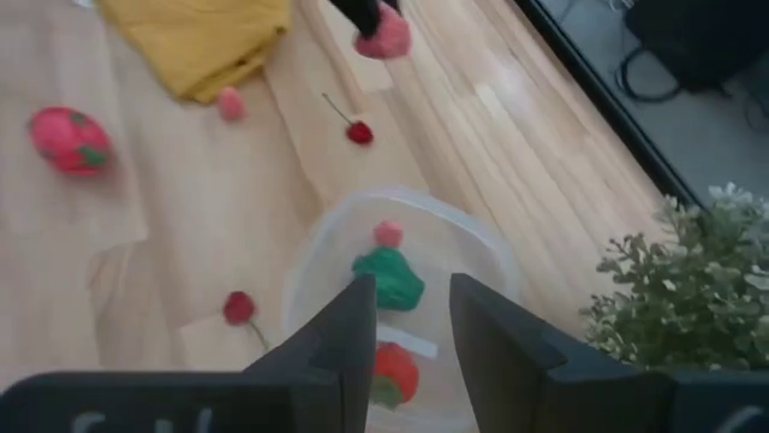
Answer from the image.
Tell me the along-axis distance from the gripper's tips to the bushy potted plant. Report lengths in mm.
84 mm.
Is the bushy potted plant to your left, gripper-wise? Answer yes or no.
No.
